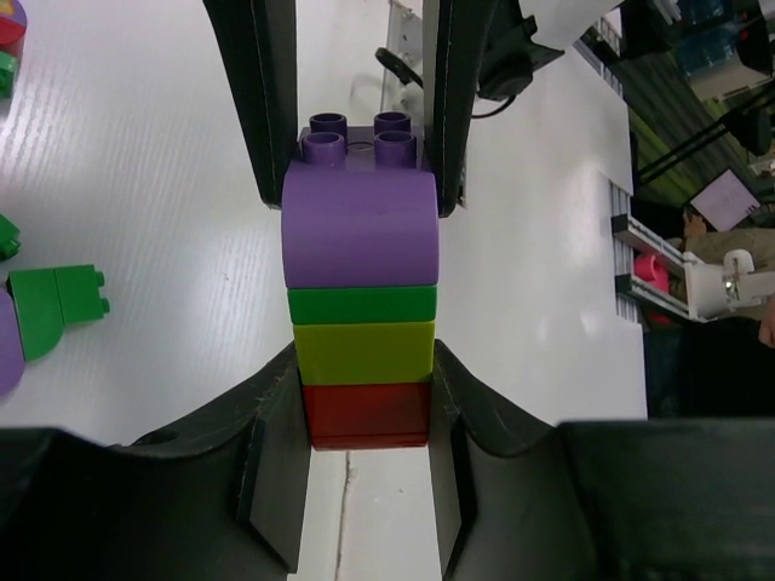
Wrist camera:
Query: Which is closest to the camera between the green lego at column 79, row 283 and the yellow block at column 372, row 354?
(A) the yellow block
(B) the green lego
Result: A
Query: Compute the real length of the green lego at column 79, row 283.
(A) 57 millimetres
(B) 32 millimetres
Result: B
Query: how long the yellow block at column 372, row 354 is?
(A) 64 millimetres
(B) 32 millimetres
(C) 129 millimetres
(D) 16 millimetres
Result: B
